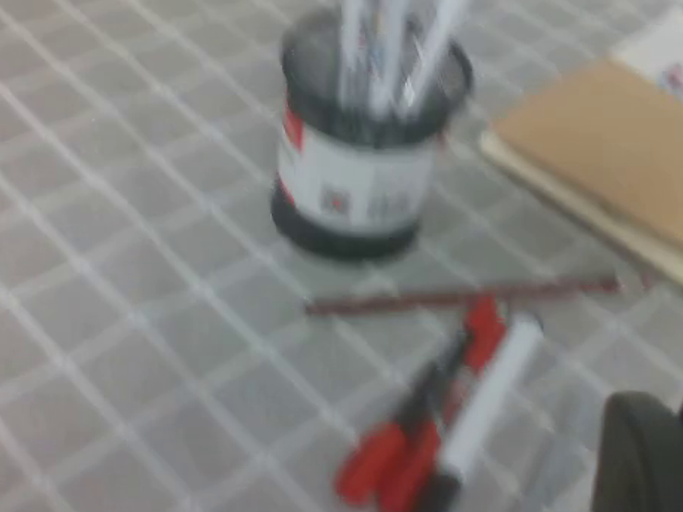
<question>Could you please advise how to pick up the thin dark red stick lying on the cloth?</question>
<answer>Grip it gently around its middle.</answer>
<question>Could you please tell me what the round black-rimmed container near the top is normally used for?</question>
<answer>It is normally used to hold things upright, such as pens or other slim items.</answer>
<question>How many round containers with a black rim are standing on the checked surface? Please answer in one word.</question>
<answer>One</answer>
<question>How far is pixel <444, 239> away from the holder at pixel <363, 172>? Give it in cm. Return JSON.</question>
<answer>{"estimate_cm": 8.6}</answer>
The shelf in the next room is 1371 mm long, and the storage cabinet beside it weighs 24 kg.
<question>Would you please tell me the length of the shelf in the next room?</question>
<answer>The shelf in the next room is 1371 mm long.</answer>
